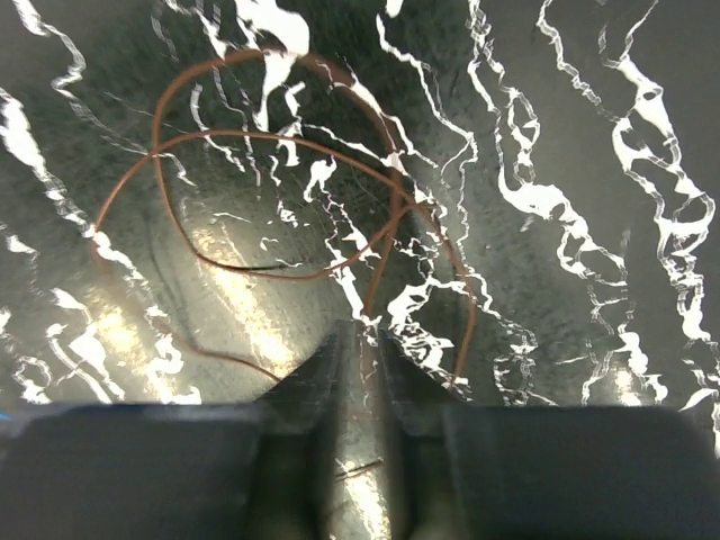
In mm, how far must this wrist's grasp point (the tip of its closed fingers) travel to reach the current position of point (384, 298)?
79

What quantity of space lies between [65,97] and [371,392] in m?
0.206

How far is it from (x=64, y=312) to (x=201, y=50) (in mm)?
151

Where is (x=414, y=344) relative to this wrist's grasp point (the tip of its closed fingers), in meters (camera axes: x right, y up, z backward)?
(0.029, -0.018, -0.088)

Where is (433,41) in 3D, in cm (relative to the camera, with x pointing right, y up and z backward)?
(2.9, 9.9, -18.6)

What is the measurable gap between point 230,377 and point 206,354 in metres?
0.018

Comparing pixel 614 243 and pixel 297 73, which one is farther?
pixel 614 243

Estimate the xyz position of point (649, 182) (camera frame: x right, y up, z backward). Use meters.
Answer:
(0.135, 0.044, -0.207)

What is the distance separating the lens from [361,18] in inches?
7.19

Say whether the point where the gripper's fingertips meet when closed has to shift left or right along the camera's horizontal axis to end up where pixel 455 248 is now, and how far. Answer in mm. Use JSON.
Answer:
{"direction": "right", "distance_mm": 46}

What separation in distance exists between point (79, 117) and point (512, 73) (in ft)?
0.634

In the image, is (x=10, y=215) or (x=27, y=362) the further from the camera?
(x=27, y=362)

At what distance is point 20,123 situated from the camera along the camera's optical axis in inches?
7.72

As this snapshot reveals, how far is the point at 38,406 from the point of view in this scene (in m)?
0.248

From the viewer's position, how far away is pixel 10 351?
0.775 ft

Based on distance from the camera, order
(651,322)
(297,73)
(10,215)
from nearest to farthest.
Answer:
(297,73) → (10,215) → (651,322)

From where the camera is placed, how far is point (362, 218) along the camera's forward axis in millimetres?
212

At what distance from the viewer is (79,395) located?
0.247 m

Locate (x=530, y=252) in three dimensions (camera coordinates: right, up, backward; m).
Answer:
(0.083, 0.011, -0.219)

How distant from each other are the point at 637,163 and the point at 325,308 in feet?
0.542

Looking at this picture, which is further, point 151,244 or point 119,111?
point 151,244

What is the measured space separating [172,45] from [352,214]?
10.6cm

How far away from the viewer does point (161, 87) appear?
0.628 ft

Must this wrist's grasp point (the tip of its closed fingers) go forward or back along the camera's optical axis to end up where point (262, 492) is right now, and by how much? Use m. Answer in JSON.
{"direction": "back", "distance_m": 0.103}

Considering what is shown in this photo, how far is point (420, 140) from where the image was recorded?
0.200 m

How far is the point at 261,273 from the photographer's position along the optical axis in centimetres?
22.1

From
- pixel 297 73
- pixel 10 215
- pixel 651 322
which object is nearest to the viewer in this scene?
pixel 297 73
